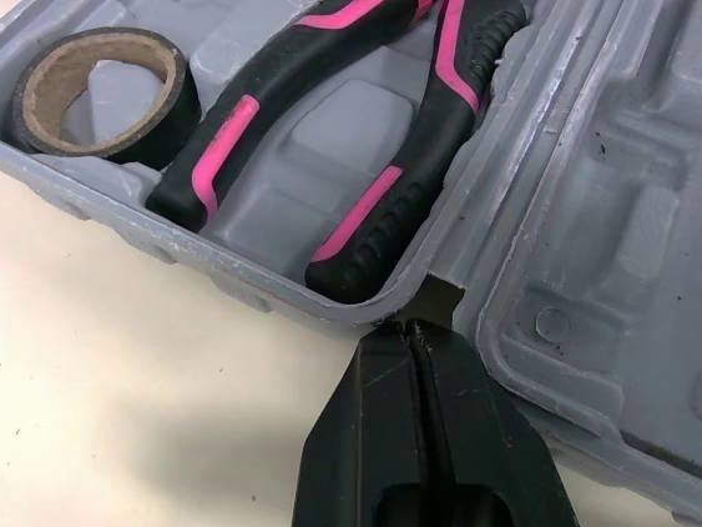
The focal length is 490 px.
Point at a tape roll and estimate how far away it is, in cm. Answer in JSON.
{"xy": [54, 80], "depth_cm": 12.4}
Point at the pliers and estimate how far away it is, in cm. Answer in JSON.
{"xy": [337, 31], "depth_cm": 12.5}
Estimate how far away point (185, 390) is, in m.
0.106
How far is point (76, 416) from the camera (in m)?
0.104
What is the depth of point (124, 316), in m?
0.112
